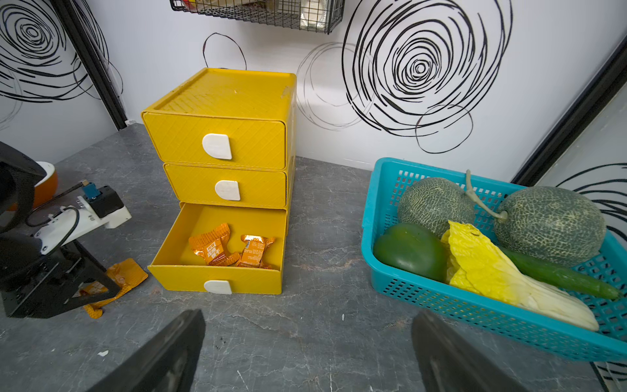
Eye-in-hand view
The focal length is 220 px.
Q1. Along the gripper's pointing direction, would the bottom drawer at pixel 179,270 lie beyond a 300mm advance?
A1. no

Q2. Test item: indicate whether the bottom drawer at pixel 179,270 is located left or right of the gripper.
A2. left

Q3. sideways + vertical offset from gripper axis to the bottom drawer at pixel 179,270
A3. left: 180mm, down: 136mm

